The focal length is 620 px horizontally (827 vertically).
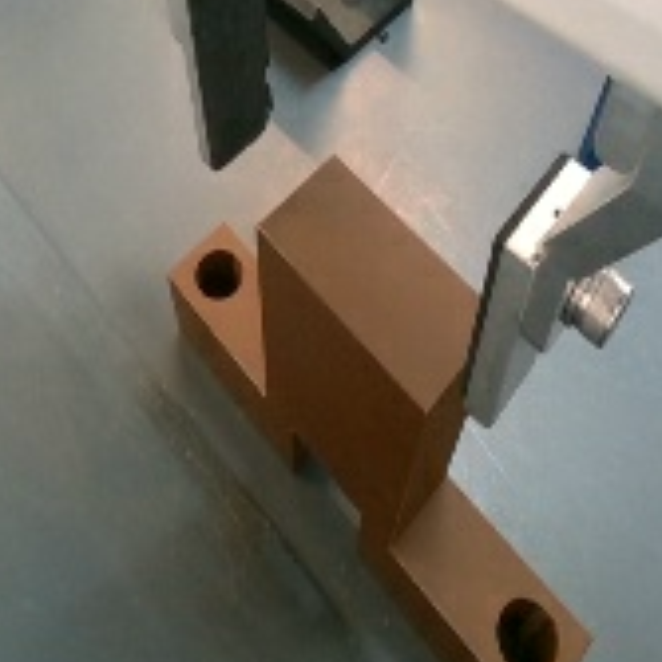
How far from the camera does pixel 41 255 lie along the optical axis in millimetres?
266

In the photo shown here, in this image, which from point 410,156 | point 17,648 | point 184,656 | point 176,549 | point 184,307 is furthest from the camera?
point 410,156

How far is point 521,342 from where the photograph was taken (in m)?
0.122

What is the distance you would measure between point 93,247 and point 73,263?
0.011 metres

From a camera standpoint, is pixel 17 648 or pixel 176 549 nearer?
pixel 17 648

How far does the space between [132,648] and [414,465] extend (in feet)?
0.266

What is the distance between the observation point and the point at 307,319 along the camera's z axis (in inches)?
6.64

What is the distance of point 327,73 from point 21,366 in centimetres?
20.8

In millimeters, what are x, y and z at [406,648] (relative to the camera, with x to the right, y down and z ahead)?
(27, 85, 218)

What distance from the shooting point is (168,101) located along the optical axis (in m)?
0.333

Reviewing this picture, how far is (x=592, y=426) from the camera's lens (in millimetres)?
259

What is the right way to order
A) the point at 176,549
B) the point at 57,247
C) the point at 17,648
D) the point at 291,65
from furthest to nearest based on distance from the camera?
the point at 291,65, the point at 57,247, the point at 176,549, the point at 17,648

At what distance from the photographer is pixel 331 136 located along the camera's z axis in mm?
325

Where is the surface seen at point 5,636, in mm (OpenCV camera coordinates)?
(-75, 53, 138)

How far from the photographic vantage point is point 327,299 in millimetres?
157

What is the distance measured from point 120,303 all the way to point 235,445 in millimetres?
77

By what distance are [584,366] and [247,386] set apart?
0.482ft

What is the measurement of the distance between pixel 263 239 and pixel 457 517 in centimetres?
9.9

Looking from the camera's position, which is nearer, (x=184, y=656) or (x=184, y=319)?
(x=184, y=656)

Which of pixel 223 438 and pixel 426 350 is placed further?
pixel 223 438

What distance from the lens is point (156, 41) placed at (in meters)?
0.353

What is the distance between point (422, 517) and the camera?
20.8 centimetres

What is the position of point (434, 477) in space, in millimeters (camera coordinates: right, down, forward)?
(33, 35, 196)
